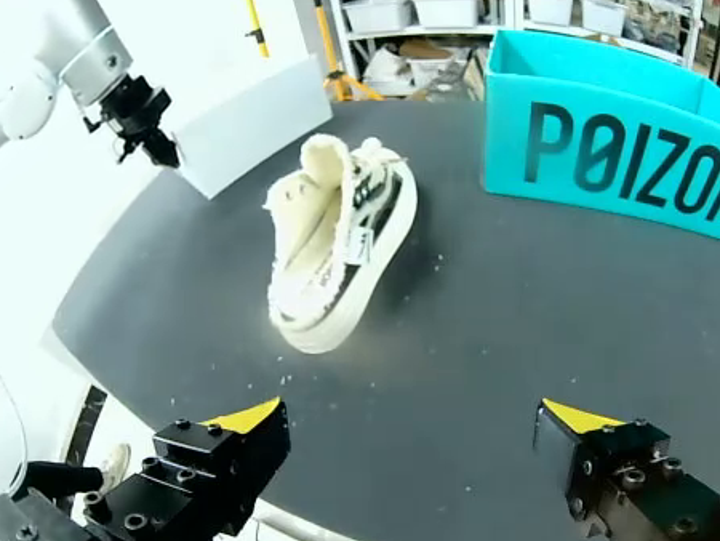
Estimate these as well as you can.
**Question:** Along the viewing direction, how far away is point (354, 487)?
[A] 8.6 inches
[B] 17.7 inches
**Answer:** A

**Question:** Point (400, 141) is less than 10 inches from camera, true?
[A] No
[B] Yes
**Answer:** A

**Question:** distance from camera to point (248, 128)?
[A] 20.7 inches
[B] 44.4 inches
**Answer:** A

**Question:** Depth estimate for point (271, 325), please.
[A] 24.7 inches
[B] 13.1 inches
**Answer:** B

**Question:** From this vantage point, how far off is point (554, 271)?
[A] 11.5 inches
[B] 7.4 inches
[C] 18.0 inches
**Answer:** A

**Question:** Measured from the camera, is point (333, 82) farther than point (344, 263)?
[A] No
[B] Yes
**Answer:** B

**Question:** Based on this photo, what's the distance between point (333, 82) and point (554, 271)?
[A] 155.7 inches
[B] 84.1 inches
[C] 533.6 inches
[D] 288.2 inches
**Answer:** B

**Question:** Please give distance of point (248, 128) from point (344, 263).
[A] 8.1 inches
[B] 15.0 inches
**Answer:** B

